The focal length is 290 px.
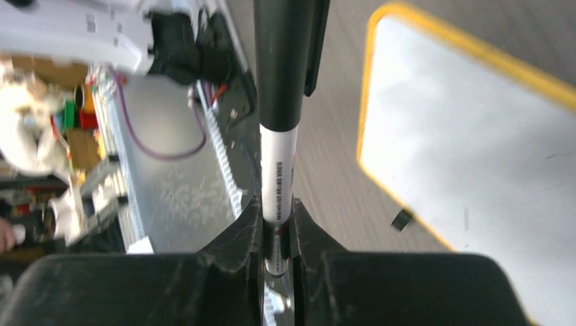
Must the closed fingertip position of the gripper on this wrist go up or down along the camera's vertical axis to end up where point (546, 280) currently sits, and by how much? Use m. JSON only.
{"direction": "down", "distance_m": 0.061}

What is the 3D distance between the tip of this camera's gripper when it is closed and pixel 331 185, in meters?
0.256

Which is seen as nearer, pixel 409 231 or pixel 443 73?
pixel 443 73

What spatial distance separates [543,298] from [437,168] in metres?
0.124

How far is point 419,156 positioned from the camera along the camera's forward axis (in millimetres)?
234

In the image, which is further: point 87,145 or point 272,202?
point 87,145

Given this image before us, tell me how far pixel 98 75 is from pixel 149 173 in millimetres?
375

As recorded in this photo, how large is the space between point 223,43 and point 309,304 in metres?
0.509

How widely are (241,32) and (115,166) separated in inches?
20.77

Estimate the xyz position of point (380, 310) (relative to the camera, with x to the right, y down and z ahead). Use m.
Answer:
(0.010, 0.015, 0.030)

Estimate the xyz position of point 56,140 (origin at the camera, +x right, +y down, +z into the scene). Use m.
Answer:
(-1.974, -0.223, 2.512)

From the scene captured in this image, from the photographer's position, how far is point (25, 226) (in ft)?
2.791

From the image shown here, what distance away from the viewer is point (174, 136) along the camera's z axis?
622mm

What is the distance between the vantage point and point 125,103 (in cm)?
75.2

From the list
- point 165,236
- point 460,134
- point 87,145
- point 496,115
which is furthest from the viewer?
point 87,145

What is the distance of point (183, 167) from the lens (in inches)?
23.72

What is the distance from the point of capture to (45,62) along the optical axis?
2273 mm

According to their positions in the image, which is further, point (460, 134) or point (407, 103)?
point (407, 103)

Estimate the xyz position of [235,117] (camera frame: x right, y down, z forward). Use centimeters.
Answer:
(-8.2, -8.2, 49.2)

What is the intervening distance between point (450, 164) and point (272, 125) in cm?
18.4

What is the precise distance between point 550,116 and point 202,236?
0.552 metres

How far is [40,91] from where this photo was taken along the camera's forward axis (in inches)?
91.37

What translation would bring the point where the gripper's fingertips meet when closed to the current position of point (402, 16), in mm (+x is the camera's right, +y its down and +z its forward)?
(67, -99, 8)

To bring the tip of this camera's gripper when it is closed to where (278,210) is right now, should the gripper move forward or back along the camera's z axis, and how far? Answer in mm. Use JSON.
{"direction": "back", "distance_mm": 50}

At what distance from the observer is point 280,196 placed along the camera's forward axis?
0.305 feet

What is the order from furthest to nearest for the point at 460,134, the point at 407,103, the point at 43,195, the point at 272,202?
the point at 43,195 > the point at 407,103 > the point at 460,134 > the point at 272,202

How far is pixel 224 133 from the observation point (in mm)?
519
